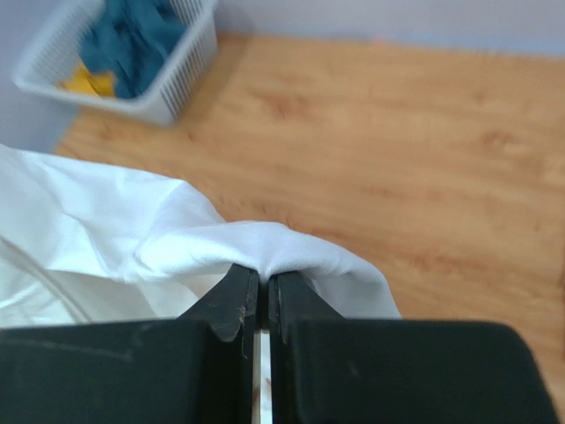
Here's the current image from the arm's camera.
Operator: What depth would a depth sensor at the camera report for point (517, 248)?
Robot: roughly 443 mm
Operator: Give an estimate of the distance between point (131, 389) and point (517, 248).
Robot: roughly 500 mm
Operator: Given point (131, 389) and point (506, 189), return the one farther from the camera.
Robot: point (506, 189)
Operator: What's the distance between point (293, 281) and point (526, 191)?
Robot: roughly 467 mm
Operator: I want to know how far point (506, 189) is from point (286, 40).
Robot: roughly 446 mm
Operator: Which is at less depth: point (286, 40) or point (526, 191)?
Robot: point (526, 191)
